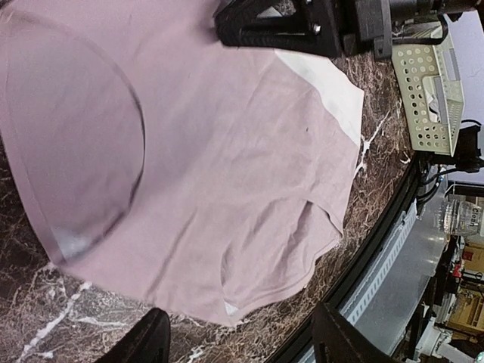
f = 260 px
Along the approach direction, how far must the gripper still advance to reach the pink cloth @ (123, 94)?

Looks like 8.7 cm.

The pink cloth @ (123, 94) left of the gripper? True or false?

True.

